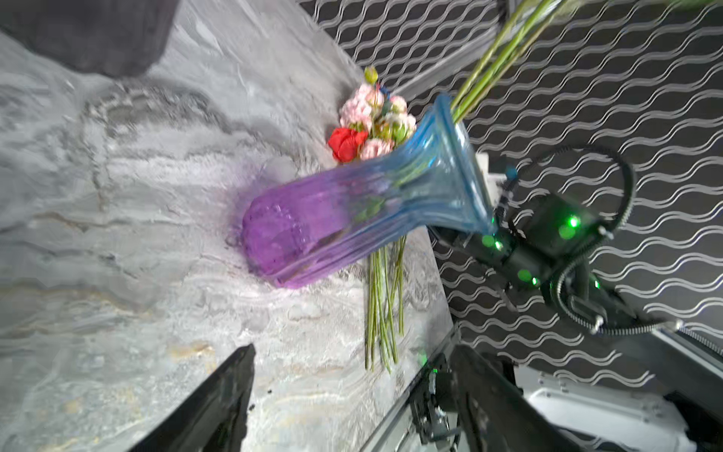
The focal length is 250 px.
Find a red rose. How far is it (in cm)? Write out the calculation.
Location: (345, 142)
Edge pixels: (336, 159), (352, 130)
Size in pixels = sqrt((352 - 336)^2 + (159 - 130)^2) = 33 px
Actual size ≈ 5.5 cm
Distance from the camera = focal length * actual size / size in pixels = 250 * 5.5 / 33 = 41.7 cm
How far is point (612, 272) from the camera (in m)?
0.585
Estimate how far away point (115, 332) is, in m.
0.164
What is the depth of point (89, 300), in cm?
15.9
